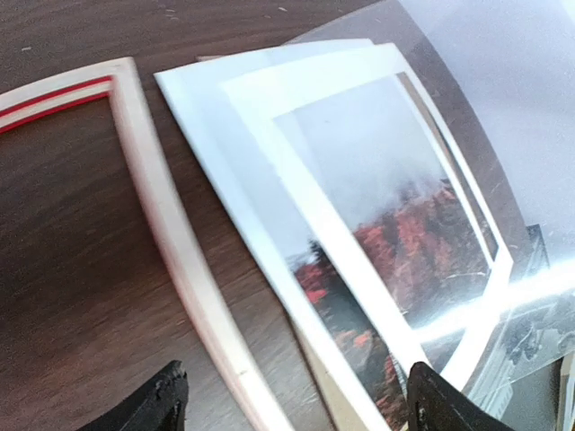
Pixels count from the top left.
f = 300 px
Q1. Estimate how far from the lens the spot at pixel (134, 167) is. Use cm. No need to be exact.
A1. 19 cm

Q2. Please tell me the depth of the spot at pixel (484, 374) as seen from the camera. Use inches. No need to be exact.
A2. 13 in

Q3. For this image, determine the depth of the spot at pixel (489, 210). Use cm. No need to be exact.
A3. 41 cm

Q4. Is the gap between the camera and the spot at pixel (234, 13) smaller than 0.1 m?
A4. no

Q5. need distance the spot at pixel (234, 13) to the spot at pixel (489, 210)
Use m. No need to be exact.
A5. 0.44 m

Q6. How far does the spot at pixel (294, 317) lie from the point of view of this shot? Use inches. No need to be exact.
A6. 9 in

